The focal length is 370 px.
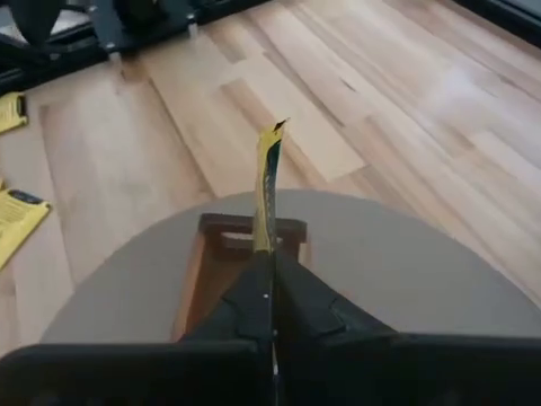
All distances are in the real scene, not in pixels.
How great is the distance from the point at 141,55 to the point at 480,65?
394mm

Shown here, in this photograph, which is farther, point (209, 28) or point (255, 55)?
point (209, 28)

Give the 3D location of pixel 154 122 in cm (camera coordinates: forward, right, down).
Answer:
(38.4, -12.5, -8.7)

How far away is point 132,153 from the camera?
35.9 centimetres

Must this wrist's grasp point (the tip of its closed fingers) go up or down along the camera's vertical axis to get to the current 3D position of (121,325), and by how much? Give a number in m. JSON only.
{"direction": "down", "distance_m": 0.072}

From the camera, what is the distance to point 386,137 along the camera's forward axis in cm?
36.0

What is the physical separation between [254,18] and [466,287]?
0.409 m

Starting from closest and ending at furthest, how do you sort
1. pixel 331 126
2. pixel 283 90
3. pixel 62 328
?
pixel 62 328, pixel 331 126, pixel 283 90

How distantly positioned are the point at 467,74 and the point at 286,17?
23.0 centimetres

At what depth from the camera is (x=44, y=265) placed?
11.45 inches

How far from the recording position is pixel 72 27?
46.0 centimetres

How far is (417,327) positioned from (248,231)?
0.134m

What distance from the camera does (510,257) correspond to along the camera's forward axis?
0.287 m

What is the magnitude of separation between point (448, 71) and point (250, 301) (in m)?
0.421

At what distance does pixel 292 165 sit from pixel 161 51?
0.252 metres

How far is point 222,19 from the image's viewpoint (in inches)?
19.39

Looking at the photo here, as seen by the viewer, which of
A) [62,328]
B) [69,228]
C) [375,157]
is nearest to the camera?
[62,328]

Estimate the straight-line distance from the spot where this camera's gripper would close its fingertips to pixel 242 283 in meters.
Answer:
0.029

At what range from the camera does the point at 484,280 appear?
10.88 inches

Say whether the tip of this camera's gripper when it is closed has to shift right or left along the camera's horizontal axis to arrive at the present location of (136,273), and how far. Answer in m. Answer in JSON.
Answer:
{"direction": "left", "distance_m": 0.107}

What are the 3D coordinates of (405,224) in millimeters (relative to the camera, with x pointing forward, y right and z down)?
(304, 107, 18)

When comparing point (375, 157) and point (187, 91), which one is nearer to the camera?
point (375, 157)

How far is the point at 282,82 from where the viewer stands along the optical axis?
0.412 m

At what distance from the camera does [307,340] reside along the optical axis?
66 mm

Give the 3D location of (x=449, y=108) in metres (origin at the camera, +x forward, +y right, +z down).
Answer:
(0.378, 0.175, -0.093)

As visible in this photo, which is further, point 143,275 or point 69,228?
point 69,228

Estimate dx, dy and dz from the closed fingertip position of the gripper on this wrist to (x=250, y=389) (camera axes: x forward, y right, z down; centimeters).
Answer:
(-7.4, -0.1, -0.1)
